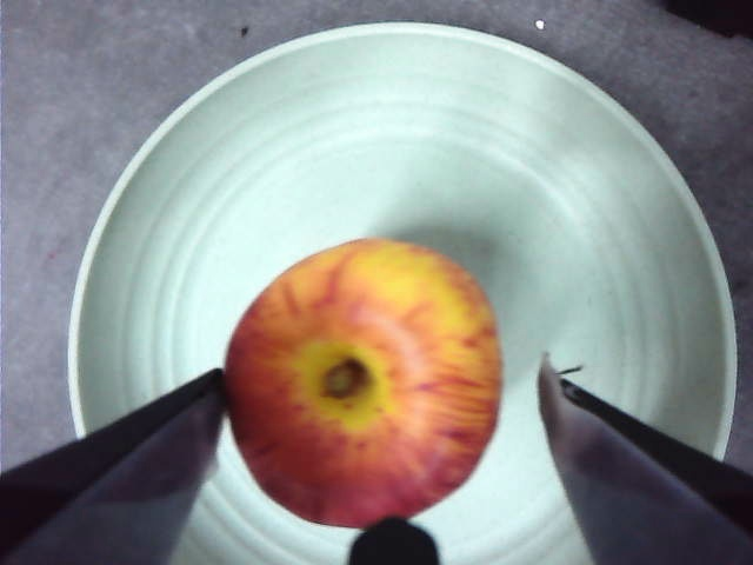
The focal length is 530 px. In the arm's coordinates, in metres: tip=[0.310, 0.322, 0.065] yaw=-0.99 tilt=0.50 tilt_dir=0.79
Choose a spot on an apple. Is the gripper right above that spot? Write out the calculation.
Apple: pixel (365, 359)
Spot straight below the gripper: (385, 383)
Error right in the image ≈ -0.001 m
Error up in the image ≈ 0.007 m
Image right, in the arm's axes = (cos(yaw), sin(yaw)) = (cos(-0.99), sin(-0.99)) = (0.549, -0.836)
Image up, in the arm's axes = (-sin(yaw), cos(yaw)) = (0.836, 0.549)
Move = error right × image right + error up × image up = -0.001 × (0.549, -0.836) + 0.007 × (0.836, 0.549) = (0.005, 0.005) m
Goal = tip + move = (0.310, 0.322) + (0.005, 0.005) = (0.315, 0.327) m
Distance to move = √(0.005² + 0.005²) = 0.007 m
Lined up (within 0.02 m)? 0.007 < 0.02, so yes
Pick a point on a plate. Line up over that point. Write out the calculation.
Plate: pixel (451, 140)
Spot straight below the gripper: (385, 383)
Error right in the image ≈ 0.017 m
Error up in the image ≈ 0.079 m
Image right, in the arm's axes = (cos(yaw), sin(yaw)) = (cos(-0.99), sin(-0.99)) = (0.549, -0.836)
Image up, in the arm's axes = (-sin(yaw), cos(yaw)) = (0.836, 0.549)
Move = error right × image right + error up × image up = 0.017 × (0.549, -0.836) + 0.079 × (0.836, 0.549) = (0.075, 0.029) m
Goal = tip + move = (0.310, 0.322) + (0.075, 0.029) = (0.385, 0.351) m
Distance to move = √(0.075² + 0.029²) = 0.080 m
Lined up already (within 0.02 m)? 0.080 ≥ 0.02, so no
